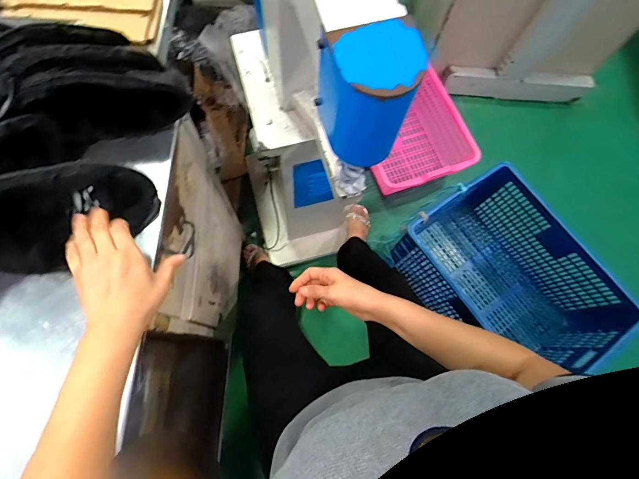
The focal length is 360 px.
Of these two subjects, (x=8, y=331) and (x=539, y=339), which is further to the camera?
(x=539, y=339)

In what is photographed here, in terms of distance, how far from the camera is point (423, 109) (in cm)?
134.8

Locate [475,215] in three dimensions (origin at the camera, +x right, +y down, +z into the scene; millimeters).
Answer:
(579, -88, 1352)

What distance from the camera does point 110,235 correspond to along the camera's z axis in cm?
39.2

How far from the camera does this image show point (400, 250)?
1.185m

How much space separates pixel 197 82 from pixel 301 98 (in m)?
0.820

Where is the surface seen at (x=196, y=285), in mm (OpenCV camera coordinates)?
(-242, 90, 696)

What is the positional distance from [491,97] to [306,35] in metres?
1.234

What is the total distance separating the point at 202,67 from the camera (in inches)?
50.45

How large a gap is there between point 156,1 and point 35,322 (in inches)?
20.59

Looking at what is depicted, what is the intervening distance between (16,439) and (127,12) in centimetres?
63.2

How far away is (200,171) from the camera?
70.1 centimetres

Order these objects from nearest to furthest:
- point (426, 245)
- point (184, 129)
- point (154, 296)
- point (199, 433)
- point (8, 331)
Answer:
point (154, 296)
point (8, 331)
point (184, 129)
point (199, 433)
point (426, 245)

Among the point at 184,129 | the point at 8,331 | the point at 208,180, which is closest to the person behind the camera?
the point at 8,331

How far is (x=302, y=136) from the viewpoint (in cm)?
68.3

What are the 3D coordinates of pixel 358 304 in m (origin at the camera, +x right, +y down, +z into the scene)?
(0.054, 0.091, 0.501)

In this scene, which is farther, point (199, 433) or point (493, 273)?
point (493, 273)

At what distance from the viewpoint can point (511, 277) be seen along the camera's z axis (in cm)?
134.4

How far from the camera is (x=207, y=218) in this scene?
76.1 centimetres

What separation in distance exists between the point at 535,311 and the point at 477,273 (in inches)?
9.44

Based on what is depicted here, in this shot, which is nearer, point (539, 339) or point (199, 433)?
point (199, 433)

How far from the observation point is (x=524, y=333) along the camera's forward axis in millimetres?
1308

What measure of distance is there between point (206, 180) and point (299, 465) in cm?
59.8
